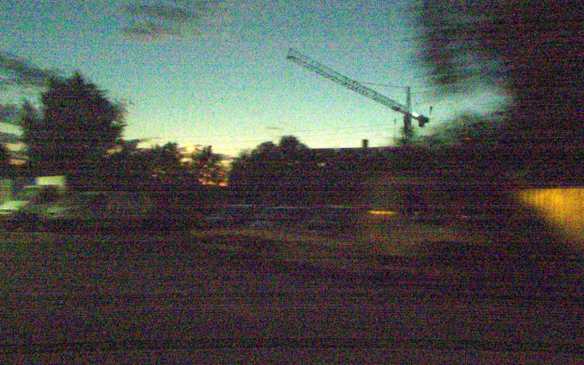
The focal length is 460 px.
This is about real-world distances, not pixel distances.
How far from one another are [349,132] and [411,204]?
54.0 feet

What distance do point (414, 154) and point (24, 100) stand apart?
907 inches

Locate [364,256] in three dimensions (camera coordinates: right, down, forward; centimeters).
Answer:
(144, 142, 915)

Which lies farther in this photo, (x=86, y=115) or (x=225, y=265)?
(x=86, y=115)

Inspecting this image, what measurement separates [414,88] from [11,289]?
28.0 ft

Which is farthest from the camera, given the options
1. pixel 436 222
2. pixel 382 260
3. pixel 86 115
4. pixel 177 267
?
pixel 86 115

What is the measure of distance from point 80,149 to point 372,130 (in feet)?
58.0

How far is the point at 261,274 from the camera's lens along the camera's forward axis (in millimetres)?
10098

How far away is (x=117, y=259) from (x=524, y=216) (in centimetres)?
1056

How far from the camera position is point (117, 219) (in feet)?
72.1

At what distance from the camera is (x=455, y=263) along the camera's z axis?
27.3 ft

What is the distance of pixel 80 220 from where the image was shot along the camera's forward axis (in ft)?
67.2

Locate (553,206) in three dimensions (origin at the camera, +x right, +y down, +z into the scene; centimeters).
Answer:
(644, 57, 1130)

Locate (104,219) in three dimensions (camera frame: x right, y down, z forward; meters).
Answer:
(-8.54, 1.64, 21.24)

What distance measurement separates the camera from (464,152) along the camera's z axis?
11.6 m

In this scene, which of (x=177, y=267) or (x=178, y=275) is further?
(x=177, y=267)

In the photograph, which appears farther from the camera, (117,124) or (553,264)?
(117,124)

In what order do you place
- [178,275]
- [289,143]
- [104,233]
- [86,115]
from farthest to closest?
[289,143]
[86,115]
[104,233]
[178,275]

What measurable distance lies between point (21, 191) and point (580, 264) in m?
22.8

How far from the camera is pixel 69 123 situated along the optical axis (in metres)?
26.5

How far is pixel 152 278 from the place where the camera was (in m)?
9.47

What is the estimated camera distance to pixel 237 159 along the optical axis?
150ft

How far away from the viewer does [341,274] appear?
414 inches
